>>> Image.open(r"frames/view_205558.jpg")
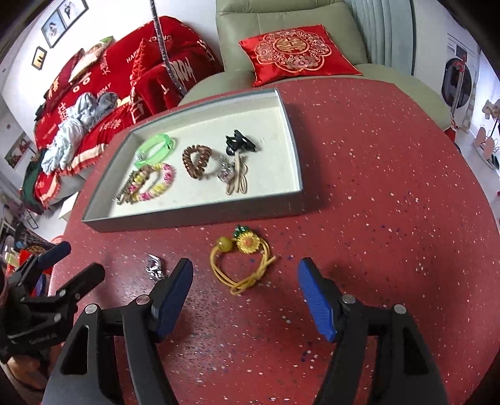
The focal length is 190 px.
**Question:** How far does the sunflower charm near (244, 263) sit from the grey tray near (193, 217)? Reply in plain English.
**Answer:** A straight line from the grey tray near (193, 217) to the sunflower charm near (244, 263) would be 6.4 centimetres long.

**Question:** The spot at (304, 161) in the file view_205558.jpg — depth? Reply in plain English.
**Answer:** Looking through the camera, the spot at (304, 161) in the file view_205558.jpg is about 20.7 centimetres away.

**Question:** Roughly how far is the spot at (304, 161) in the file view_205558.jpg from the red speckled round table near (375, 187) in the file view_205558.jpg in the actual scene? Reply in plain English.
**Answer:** The spot at (304, 161) in the file view_205558.jpg and the red speckled round table near (375, 187) in the file view_205558.jpg sit about 8.5 centimetres from each other.

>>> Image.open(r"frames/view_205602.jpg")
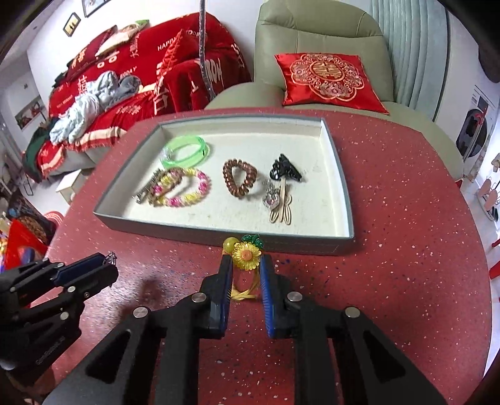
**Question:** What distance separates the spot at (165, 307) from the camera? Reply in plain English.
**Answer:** The spot at (165, 307) appears at a camera distance of 15.6 centimetres.

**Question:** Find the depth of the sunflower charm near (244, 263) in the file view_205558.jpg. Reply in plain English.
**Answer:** Measured from the camera, the sunflower charm near (244, 263) in the file view_205558.jpg is 16.2 centimetres away.

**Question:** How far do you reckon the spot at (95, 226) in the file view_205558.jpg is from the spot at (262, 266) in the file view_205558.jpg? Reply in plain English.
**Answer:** The distance separating the spot at (95, 226) in the file view_205558.jpg and the spot at (262, 266) in the file view_205558.jpg is roughly 23.4 centimetres.

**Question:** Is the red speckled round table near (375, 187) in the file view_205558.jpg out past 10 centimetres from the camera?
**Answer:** Yes.

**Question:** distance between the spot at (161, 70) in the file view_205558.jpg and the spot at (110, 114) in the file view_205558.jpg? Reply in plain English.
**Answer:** The distance separating the spot at (161, 70) in the file view_205558.jpg and the spot at (110, 114) in the file view_205558.jpg is roughly 67.2 centimetres.

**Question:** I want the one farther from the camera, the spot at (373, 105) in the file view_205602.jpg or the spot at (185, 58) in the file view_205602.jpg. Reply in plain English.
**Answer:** Comparing the spot at (185, 58) in the file view_205602.jpg and the spot at (373, 105) in the file view_205602.jpg, the more distant object is the spot at (185, 58) in the file view_205602.jpg.

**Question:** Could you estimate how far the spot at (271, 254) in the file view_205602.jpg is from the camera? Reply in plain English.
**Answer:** The spot at (271, 254) in the file view_205602.jpg has a depth from the camera of 17.9 centimetres.

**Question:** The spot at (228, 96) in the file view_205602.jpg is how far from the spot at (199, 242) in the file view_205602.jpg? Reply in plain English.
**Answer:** A string stretched from the spot at (199, 242) in the file view_205602.jpg to the spot at (228, 96) in the file view_205602.jpg would measure 58.9 centimetres.

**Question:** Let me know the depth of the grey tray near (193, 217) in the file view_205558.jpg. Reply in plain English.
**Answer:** The grey tray near (193, 217) in the file view_205558.jpg lies at roughly 18.0 centimetres from the camera.

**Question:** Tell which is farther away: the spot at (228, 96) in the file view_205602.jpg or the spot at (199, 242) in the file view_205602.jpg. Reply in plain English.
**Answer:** Between the spot at (228, 96) in the file view_205602.jpg and the spot at (199, 242) in the file view_205602.jpg, the greater distance from the camera belongs to the spot at (228, 96) in the file view_205602.jpg.

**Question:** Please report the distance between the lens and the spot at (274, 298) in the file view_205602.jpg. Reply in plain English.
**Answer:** The depth at the spot at (274, 298) in the file view_205602.jpg is 7.7 centimetres.

